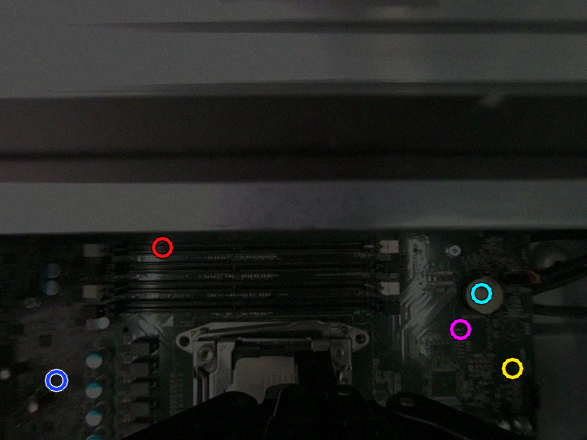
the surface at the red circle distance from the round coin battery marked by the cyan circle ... 17.2 cm
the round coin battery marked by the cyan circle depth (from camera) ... 19.2 cm
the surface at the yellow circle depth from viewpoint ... 19.7 cm
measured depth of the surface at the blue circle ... 19.2 cm
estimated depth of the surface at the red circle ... 19.4 cm
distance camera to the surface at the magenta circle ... 19.7 cm
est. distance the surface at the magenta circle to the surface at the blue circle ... 21.9 cm
